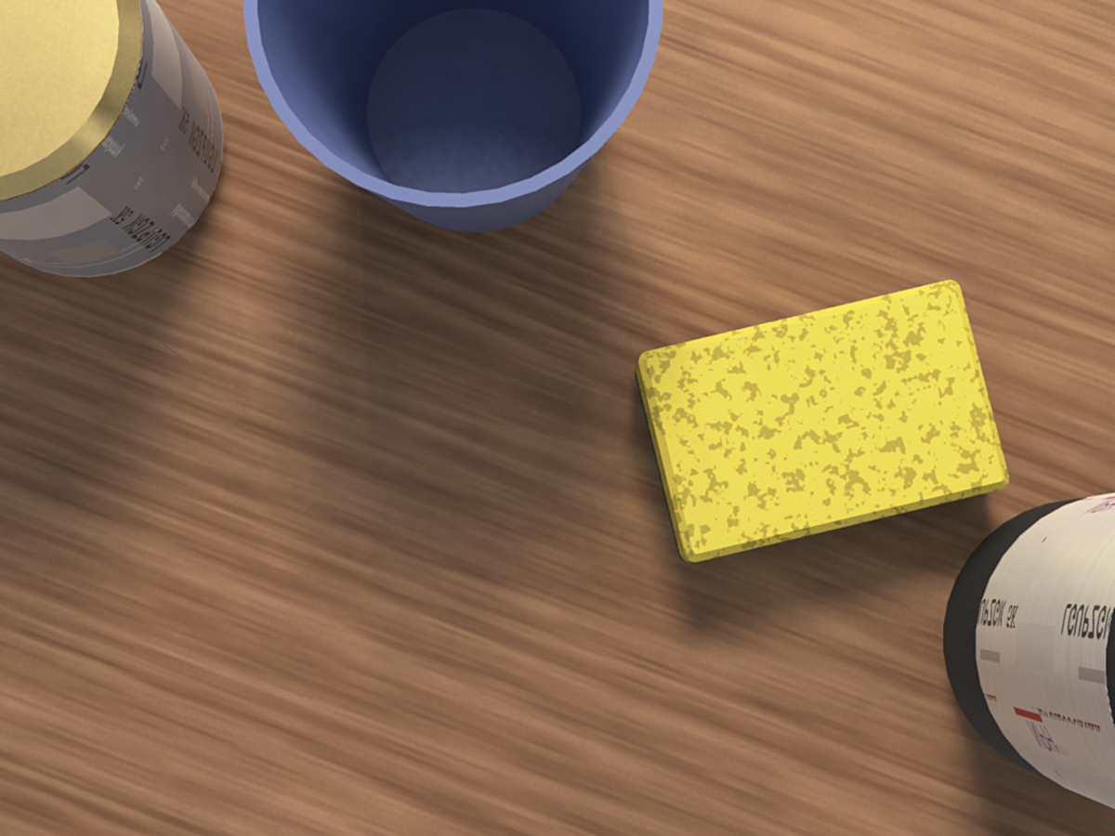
Q: Distance from camera to point 1009,663: does it exceed 0.8 m? (Y/N)
A: N.
Q: Check whether the distance from the camera to the sponge located at 819,421 is below 0.26 m. (Y/N)
A: N.
Q: The cup located at 454,94 and the sponge located at 819,421: distance? Reply in plain English.
A: Around 0.134 m.
Q: Depth of the cup located at 454,94 from the viewer? Reply in plain English.
A: Depth: 0.513 m.
Q: camera to point 59,253 distance pls
Reply in plain English.
A: Roughly 0.471 m.
Q: Along the viewing direction, how far away is point 632,428? Reply in plain English.
A: It's roughly 0.510 m from the lens.
Q: What's the distance from my viewpoint to point 524,32? Reply in plain English.
A: It's roughly 0.514 m from the lens.
Q: Distance of point 984,600 from the lens? Reply in plain English.
A: I'd say 0.463 m.
